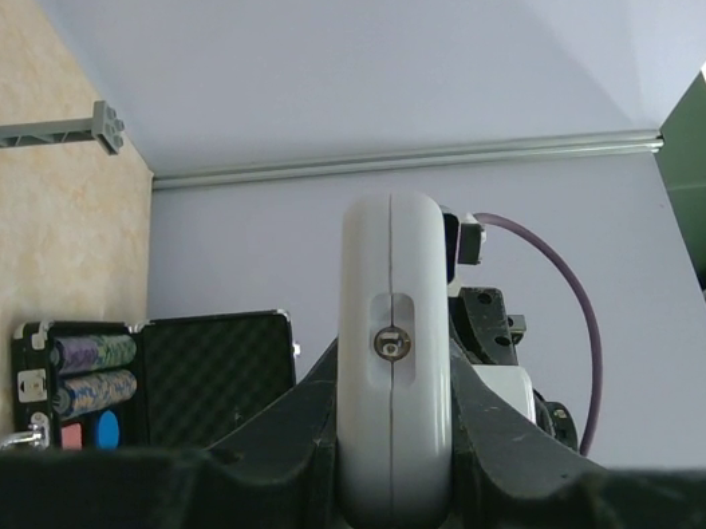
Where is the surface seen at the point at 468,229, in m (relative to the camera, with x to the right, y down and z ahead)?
(0.065, -0.019, 0.324)

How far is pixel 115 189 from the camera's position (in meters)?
0.860

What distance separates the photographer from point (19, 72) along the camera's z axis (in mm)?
632

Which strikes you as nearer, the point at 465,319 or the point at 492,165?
the point at 465,319

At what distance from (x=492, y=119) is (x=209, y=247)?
543mm

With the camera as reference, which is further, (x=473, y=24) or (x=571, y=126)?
(x=571, y=126)

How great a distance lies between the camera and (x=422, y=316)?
87 mm

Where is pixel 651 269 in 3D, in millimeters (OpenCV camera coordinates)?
(527, 10, 981)

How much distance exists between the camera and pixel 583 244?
1.007 metres

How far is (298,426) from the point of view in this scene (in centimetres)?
9.0

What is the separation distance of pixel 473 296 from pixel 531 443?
0.208 metres

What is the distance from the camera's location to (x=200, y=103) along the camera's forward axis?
0.907m

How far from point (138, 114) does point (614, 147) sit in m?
0.836

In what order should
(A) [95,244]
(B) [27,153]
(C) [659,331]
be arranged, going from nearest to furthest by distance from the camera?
(B) [27,153] → (A) [95,244] → (C) [659,331]

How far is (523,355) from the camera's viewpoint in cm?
93.9

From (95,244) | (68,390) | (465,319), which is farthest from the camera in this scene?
(95,244)

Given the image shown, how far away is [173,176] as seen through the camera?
42.10 inches

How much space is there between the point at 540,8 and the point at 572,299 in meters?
0.468

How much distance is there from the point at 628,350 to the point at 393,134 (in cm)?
54.4

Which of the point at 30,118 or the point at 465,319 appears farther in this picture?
the point at 30,118

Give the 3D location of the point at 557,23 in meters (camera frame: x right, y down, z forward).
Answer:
(0.291, -0.341, 0.803)

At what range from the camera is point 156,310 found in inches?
39.07

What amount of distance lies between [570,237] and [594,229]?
0.161ft
